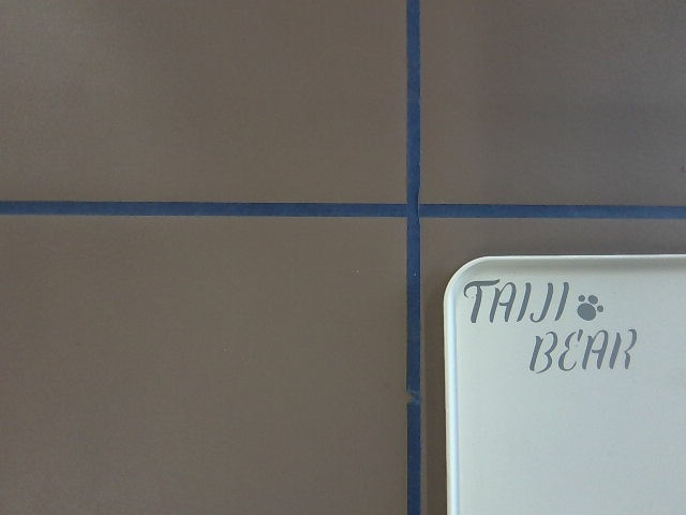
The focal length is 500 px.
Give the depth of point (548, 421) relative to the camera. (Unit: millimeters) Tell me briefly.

Point (548, 421) lies at roughly 364 mm from the camera.

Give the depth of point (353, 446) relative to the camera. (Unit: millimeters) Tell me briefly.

Point (353, 446) lies at roughly 361 mm from the camera.

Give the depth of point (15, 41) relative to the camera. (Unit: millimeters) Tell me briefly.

Point (15, 41) lies at roughly 359 mm from the camera.

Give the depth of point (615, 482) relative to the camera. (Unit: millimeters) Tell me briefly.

Point (615, 482) lies at roughly 365 mm from the camera.

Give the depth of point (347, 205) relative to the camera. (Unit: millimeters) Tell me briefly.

Point (347, 205) lies at roughly 365 mm from the camera.

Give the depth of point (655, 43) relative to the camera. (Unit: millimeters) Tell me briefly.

Point (655, 43) lies at roughly 377 mm from the camera.

